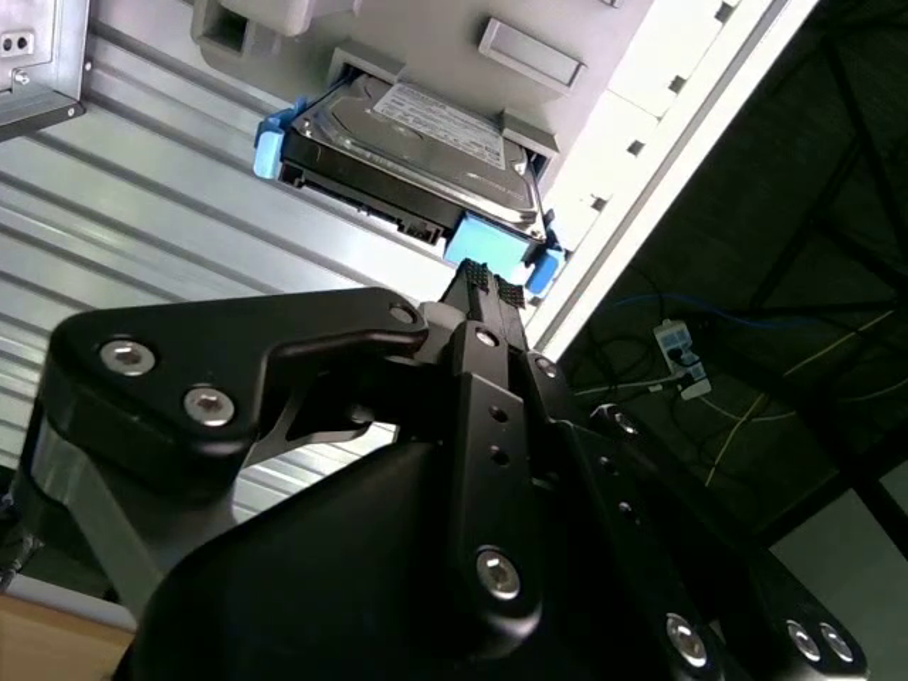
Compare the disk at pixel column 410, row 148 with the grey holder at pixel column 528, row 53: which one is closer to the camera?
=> The disk is closer to the camera.
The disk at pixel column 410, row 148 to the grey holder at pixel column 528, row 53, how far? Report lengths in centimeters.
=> Roughly 12.7cm.
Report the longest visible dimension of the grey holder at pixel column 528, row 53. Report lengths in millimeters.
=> I make the grey holder at pixel column 528, row 53 about 56mm.
